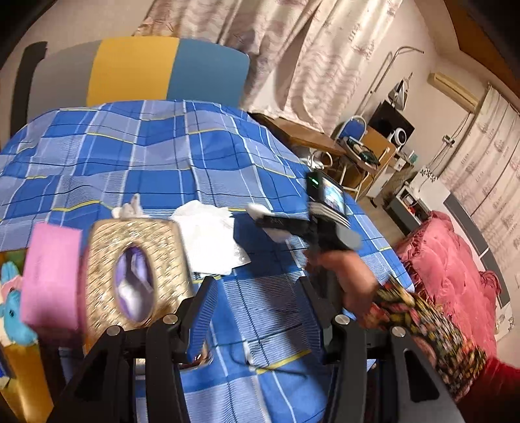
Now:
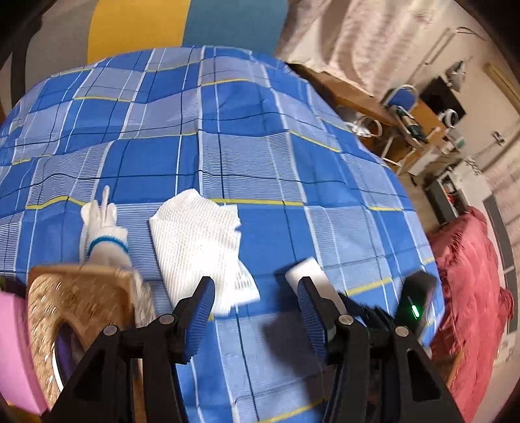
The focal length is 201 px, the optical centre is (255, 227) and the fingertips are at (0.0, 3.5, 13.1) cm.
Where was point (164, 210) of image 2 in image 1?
[179, 211]
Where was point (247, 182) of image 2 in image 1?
[230, 198]
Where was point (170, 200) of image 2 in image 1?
[181, 206]
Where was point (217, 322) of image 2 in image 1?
[223, 281]
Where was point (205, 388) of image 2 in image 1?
[221, 330]
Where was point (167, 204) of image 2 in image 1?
[180, 208]
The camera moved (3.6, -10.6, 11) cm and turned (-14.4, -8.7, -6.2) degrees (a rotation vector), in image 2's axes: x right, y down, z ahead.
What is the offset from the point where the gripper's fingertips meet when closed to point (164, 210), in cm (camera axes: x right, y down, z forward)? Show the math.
Match in image 1: (179, 211)
Lens distortion: small
With the camera's turn undone = (179, 211) rotated by (14.4, 8.7, 6.2) degrees = (214, 153)
Disparity in y = 153 - 210 = -57 px
Pixels from centre = 153 - 227 = -74 px
Depth = (focal length · move down - pixels from centre · move ahead) / disparity = (201 · (-10.6) - (-74) · 11) / (-57) = (-2130.6 - (-814)) / (-57) = -1316.6 / (-57) = 23.1 cm
Right of the camera ≈ -11.3 cm
Down from the camera ≈ -2.2 cm
From the fingertips = (right, down, depth) - fingertips = (-11.3, -2.2, 23.1) - (0.0, 3.5, 13.1) = (-11.3, -5.7, 10.0) cm
Between the fingers? no
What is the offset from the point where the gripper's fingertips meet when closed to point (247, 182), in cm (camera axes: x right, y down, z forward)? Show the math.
Match in image 1: (230, 198)
Lens distortion: small
With the camera's turn undone = (230, 198) rotated by (14.4, 8.7, 6.2) degrees = (266, 143)
Disparity in y = 143 - 182 = -39 px
Pixels from centre = 143 - 227 = -84 px
Depth = (focal length · move down - pixels from centre · move ahead) / disparity = (201 · (-10.6) - (-84) · 11) / (-39) = (-2130.6 - (-924)) / (-39) = -1206.6 / (-39) = 30.9 cm
Right of the camera ≈ -1.3 cm
Down from the camera ≈ -7.1 cm
From the fingertips = (right, down, depth) - fingertips = (-1.3, -7.1, 30.9) - (0.0, 3.5, 13.1) = (-1.3, -10.6, 17.8) cm
Between the fingers? no
